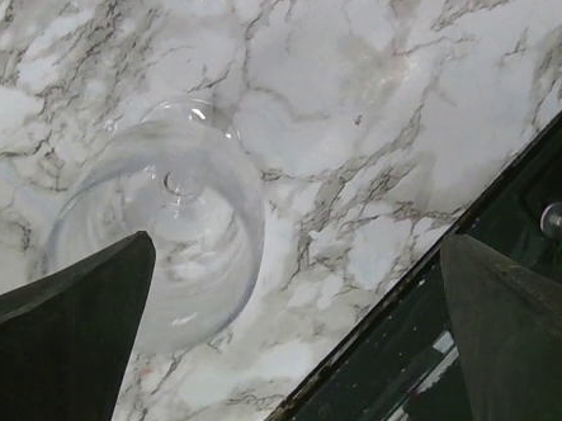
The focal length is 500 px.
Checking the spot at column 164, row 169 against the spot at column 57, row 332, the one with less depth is the spot at column 57, row 332.
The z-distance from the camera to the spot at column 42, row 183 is 307 mm.
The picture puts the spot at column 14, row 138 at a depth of 299 mm.
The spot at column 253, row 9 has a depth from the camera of 303 mm.
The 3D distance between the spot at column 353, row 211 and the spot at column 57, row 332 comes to 263 mm.
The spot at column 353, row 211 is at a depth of 344 mm.
